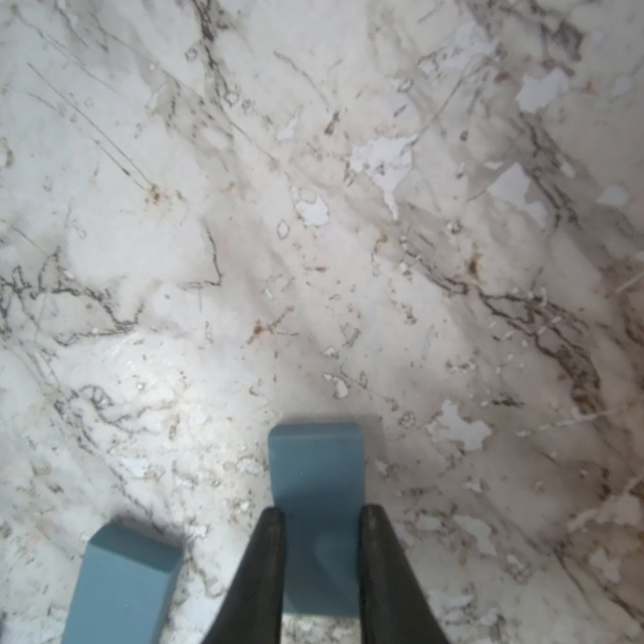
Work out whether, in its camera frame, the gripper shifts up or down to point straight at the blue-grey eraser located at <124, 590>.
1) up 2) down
2)

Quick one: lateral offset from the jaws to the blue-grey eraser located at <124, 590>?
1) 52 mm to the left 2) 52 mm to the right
1)

